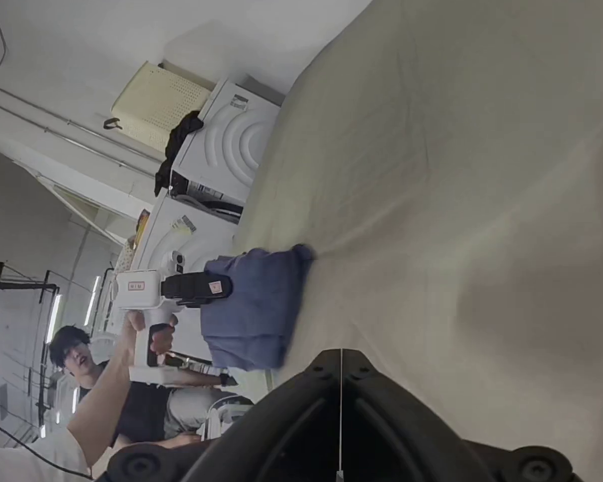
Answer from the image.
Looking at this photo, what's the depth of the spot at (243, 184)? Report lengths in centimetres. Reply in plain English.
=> Roughly 120.2 cm from the viewpoint.
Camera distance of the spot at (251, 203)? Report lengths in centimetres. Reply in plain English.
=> Estimated at 92.9 cm.
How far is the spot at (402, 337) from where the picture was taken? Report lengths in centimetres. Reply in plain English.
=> I'd estimate 18.7 cm.
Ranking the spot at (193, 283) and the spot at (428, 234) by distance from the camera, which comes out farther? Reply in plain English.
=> That's the spot at (193, 283).
